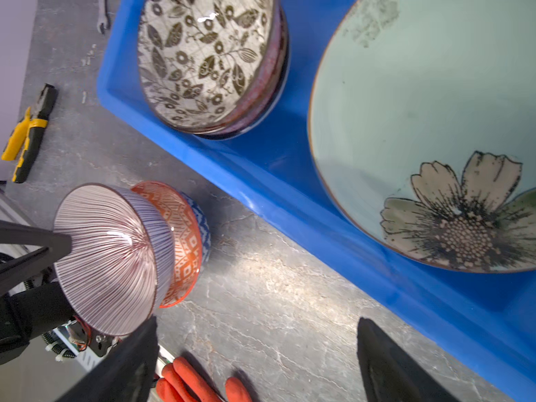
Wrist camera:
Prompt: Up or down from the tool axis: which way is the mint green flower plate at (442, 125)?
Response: up

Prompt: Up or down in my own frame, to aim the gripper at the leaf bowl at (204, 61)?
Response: up

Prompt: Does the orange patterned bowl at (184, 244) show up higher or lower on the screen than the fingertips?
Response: higher

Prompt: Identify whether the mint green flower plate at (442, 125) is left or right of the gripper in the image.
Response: right

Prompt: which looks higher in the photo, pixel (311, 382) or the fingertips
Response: the fingertips

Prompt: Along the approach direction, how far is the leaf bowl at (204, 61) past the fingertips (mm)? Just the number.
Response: 177

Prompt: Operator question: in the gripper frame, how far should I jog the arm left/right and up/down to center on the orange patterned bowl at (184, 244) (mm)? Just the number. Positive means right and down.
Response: (-61, 36)

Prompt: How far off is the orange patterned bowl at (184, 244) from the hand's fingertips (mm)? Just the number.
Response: 125

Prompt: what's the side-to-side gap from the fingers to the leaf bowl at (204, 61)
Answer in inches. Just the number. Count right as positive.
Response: -1.7

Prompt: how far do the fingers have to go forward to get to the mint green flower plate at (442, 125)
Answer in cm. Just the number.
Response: 10.1

